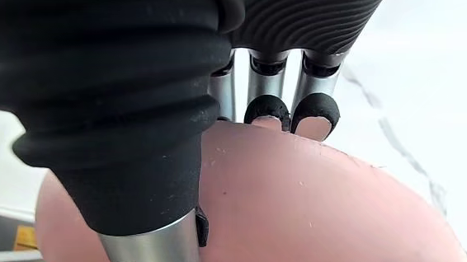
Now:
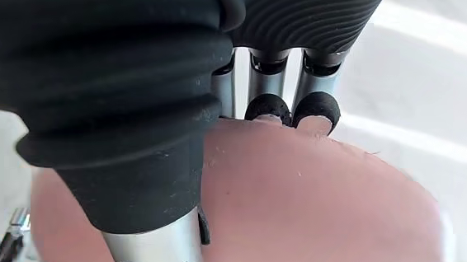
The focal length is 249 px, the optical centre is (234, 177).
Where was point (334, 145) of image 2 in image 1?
moved
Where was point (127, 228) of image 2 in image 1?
on the gripper
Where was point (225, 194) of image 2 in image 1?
moved
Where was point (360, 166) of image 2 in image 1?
moved
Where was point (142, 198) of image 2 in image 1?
on the gripper
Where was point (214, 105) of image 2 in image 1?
on the gripper
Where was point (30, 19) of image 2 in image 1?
on the gripper
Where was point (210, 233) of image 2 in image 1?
moved
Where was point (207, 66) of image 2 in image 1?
on the gripper
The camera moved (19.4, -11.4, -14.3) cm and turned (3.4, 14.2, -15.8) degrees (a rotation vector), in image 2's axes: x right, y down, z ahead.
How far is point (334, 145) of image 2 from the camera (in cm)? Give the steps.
In image 1: it moved, so can't triangulate
Depth ≈ 8.9 cm
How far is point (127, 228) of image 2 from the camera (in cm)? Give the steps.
In image 1: it moves with the camera, so can't triangulate
Depth ≈ 5.9 cm
